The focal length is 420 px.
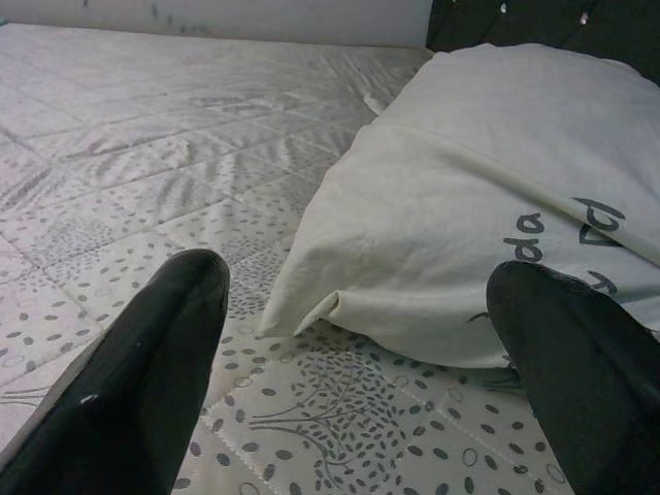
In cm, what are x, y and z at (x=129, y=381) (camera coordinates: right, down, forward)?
(-2.9, 1.9, 5.9)

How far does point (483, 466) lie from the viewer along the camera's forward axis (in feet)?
0.789

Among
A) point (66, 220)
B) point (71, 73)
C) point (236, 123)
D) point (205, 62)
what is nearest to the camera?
point (66, 220)

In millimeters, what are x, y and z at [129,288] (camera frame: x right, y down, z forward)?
(-163, 33, 334)

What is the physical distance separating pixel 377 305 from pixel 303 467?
0.101 m

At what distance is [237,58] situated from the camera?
1.049 m

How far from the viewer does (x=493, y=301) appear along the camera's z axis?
0.339ft

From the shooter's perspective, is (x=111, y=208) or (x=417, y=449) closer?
(x=417, y=449)

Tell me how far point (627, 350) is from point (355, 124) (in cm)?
69.1

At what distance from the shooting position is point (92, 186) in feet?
1.527

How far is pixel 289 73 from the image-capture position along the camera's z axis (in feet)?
3.159

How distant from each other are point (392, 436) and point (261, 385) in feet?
0.286

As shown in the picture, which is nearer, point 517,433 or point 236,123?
point 517,433

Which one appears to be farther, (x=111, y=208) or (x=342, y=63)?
(x=342, y=63)

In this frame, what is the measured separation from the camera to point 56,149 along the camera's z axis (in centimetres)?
53.6

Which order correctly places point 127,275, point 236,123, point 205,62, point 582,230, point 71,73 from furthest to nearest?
point 205,62, point 71,73, point 236,123, point 127,275, point 582,230

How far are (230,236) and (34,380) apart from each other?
194 mm

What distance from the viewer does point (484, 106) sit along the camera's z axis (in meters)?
0.332

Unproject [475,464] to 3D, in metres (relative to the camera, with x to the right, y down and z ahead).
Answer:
(0.081, 0.125, 0.241)

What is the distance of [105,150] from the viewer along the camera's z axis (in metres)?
0.545

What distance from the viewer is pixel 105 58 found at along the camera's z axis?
939mm

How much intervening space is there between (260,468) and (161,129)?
0.535 m

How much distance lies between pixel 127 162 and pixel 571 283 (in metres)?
0.544
